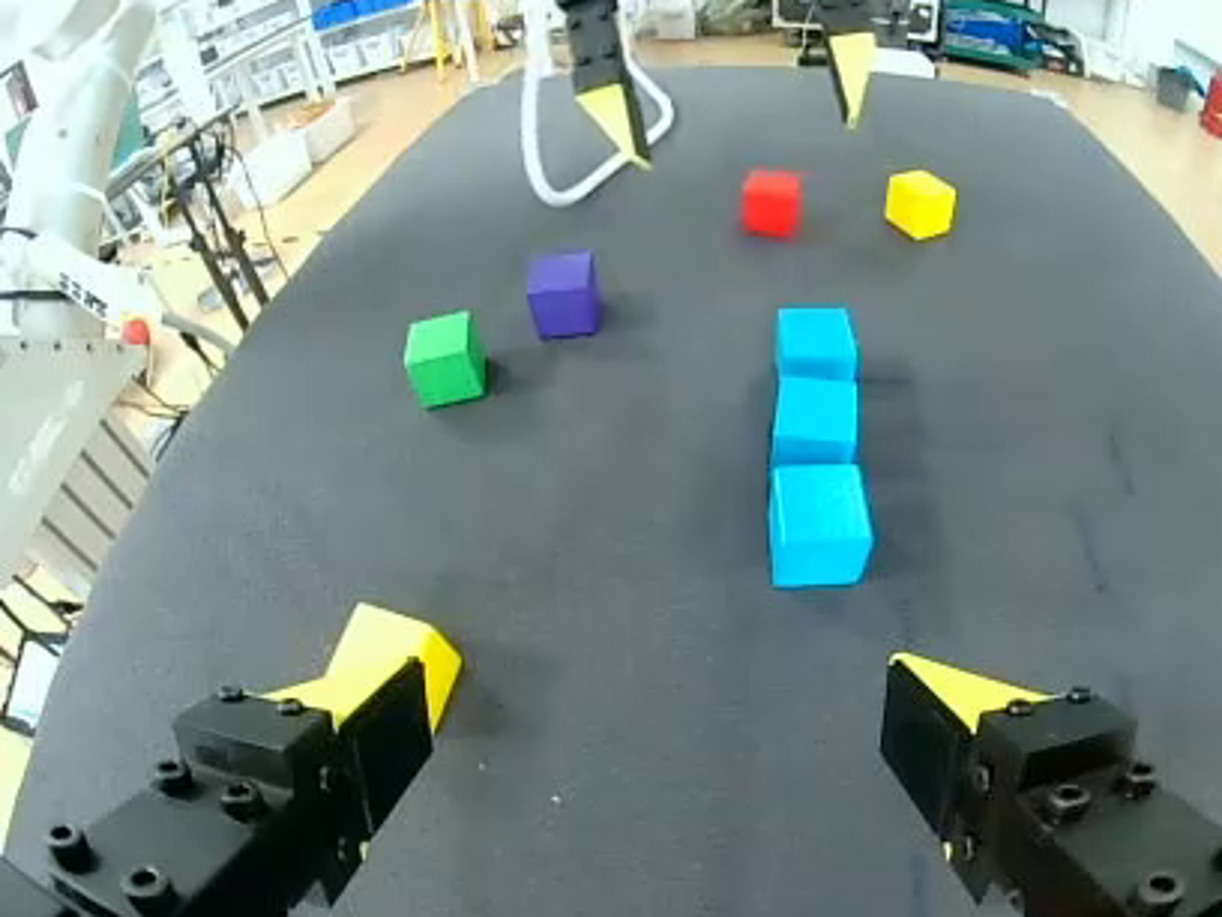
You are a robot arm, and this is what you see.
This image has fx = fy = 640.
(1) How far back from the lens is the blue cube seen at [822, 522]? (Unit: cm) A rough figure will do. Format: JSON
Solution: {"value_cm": 19}
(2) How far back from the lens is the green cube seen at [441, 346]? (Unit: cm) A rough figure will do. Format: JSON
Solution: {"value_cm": 27}
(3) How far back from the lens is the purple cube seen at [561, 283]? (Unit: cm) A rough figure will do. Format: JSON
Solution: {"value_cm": 29}
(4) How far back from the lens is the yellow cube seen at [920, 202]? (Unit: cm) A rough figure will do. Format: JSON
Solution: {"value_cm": 34}
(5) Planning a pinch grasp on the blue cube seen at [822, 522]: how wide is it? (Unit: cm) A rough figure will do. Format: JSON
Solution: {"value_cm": 3}
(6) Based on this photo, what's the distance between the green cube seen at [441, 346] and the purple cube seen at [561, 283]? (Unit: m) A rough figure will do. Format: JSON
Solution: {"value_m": 0.06}
